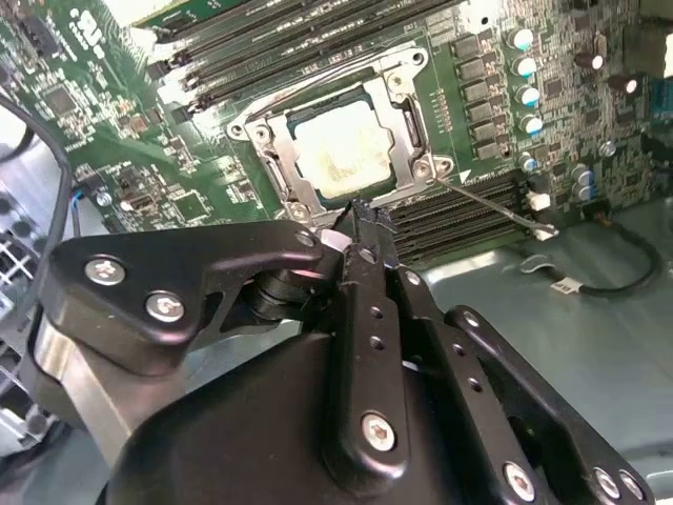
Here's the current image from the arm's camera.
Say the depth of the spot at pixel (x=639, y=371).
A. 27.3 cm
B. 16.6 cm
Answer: B
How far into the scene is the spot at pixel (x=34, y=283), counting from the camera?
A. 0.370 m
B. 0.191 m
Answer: B
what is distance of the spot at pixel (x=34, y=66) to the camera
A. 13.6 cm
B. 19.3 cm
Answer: B
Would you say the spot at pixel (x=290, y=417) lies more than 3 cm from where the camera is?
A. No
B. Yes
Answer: B
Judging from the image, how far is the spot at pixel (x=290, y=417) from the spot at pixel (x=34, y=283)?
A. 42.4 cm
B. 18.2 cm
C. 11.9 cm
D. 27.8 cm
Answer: B
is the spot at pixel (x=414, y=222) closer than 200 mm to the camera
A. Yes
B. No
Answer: B
